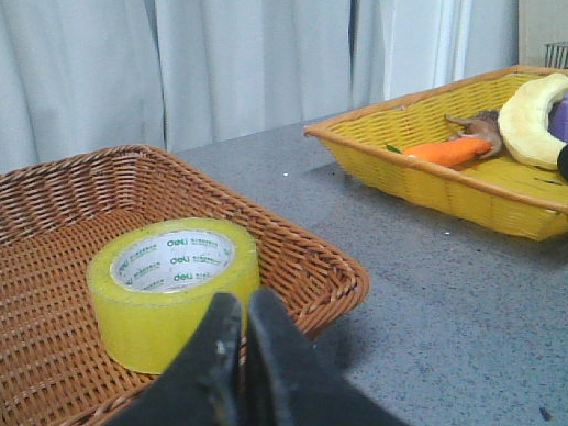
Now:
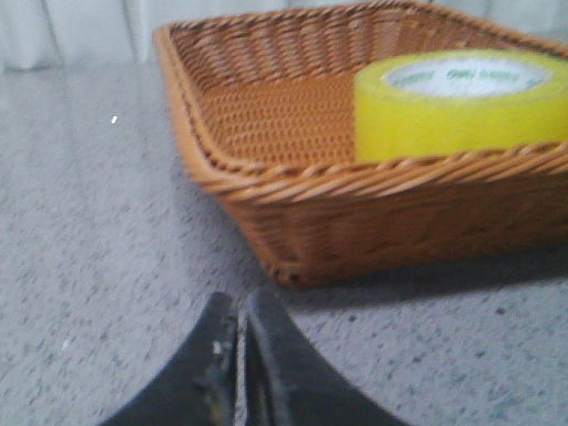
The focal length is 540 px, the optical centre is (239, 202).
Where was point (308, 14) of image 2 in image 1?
[49, 170]
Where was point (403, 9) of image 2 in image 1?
[135, 153]
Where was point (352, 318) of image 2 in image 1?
out of view
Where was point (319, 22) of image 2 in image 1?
[61, 174]
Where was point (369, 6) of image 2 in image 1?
[106, 153]
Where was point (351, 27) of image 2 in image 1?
[92, 175]
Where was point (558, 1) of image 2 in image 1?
[265, 107]
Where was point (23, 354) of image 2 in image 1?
out of view
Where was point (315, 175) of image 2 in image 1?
out of view
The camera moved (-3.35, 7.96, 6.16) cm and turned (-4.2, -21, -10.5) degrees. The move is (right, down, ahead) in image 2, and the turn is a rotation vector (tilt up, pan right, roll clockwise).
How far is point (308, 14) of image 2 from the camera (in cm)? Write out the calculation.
In image 1: (49, 170)
Lens distortion: small
Without the rotation = (49, 170) rotated by (4.2, 21, 10.5) degrees = (265, 118)
Shift in y = 118 − 14 = 104 px
Pixels from centre = 118 − 202 = -84 px
Depth = (focal length × move down − pixels from centre × move ahead) ÷ shift = (540 × 7.96 − (-84) × 6.16) ÷ 104 = (4298.4 − (-517.44)) ÷ 104 = 4815.84 ÷ 104 = 46.3 cm
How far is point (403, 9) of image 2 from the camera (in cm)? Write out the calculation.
In image 1: (135, 153)
Lens distortion: small
Without the rotation = (135, 153) rotated by (4.2, 21, 10.5) degrees = (349, 112)
Shift in y = 112 − 9 = 103 px
Pixels from centre = 112 − 202 = -90 px
Depth = (focal length × move down − pixels from centre × move ahead) ÷ shift = (540 × 7.96 − (-90) × 6.16) ÷ 103 = (4298.4 − (-554.4)) ÷ 103 = 4852.8 ÷ 103 = 47.1 cm
